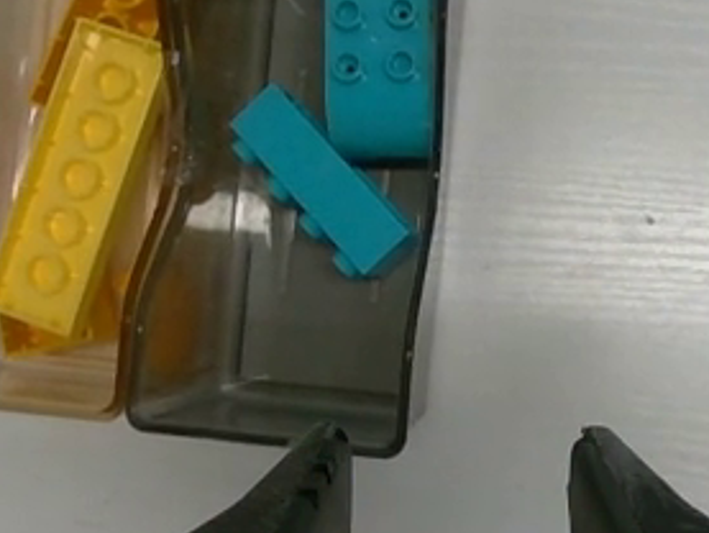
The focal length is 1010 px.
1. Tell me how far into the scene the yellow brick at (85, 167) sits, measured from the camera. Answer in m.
0.307 m
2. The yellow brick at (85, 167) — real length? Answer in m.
0.094 m
